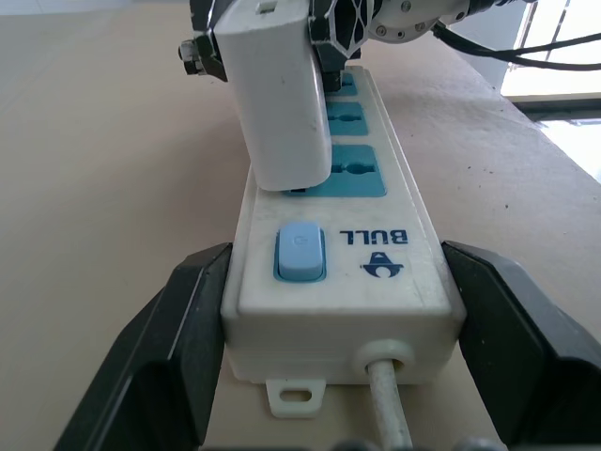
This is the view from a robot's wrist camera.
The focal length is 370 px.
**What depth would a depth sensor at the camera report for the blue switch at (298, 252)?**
94 mm

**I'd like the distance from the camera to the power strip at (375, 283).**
90 mm

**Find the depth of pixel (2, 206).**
181 mm

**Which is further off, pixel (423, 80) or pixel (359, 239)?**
Pixel (423, 80)

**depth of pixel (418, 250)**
98 mm

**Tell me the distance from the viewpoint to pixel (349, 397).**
102 mm

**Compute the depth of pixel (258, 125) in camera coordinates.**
98 mm

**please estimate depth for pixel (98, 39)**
409 mm

